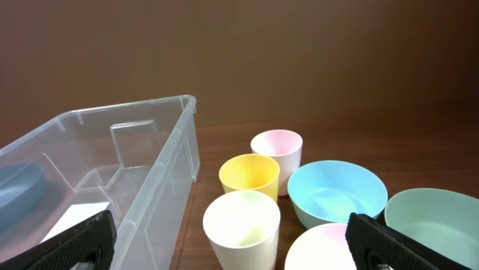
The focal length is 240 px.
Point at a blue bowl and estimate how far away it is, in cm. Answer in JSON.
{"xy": [334, 188], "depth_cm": 36.4}
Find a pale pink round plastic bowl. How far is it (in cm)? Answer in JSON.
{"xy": [318, 251], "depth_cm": 25.8}
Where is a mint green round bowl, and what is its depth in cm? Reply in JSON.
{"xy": [431, 214], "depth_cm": 28.9}
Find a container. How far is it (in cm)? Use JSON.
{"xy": [114, 153], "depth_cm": 49.8}
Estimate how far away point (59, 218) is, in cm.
39.9
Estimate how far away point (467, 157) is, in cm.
39.5
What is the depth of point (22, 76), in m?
0.60
